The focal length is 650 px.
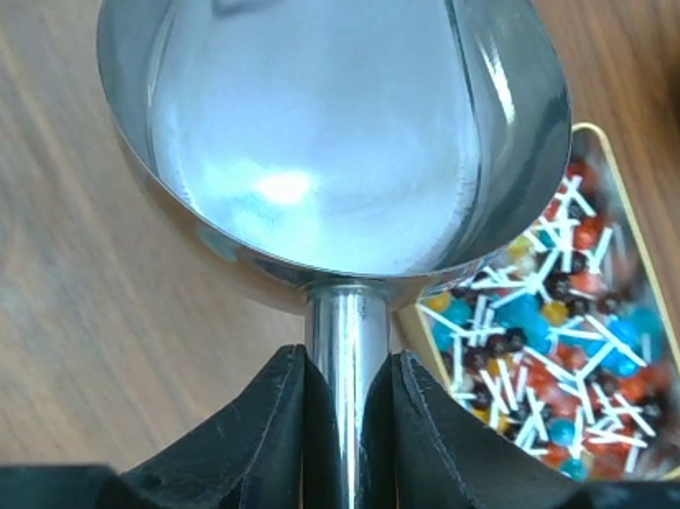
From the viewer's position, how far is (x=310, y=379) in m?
0.130

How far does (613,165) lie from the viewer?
0.313m

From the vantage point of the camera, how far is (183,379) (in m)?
0.324

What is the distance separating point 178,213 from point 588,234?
26.2cm

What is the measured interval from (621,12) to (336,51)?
0.256 metres

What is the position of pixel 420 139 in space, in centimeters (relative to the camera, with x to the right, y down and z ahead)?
(2.1, -2.9, 16.5)

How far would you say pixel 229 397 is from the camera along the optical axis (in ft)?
1.080

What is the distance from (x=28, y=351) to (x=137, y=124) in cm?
20.9

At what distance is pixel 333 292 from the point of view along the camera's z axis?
13.5cm

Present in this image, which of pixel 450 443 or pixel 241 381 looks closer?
pixel 450 443

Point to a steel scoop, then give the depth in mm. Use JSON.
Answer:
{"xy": [328, 124], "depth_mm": 160}

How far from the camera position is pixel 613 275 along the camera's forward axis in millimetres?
347

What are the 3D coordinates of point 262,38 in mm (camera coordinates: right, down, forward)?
(-19, -53, 163)

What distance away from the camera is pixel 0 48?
295mm

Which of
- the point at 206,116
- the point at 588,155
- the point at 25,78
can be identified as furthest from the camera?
the point at 588,155

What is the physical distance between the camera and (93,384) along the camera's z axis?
1.033 ft

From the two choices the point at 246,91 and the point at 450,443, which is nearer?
the point at 450,443

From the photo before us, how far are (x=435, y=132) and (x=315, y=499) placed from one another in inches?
3.74
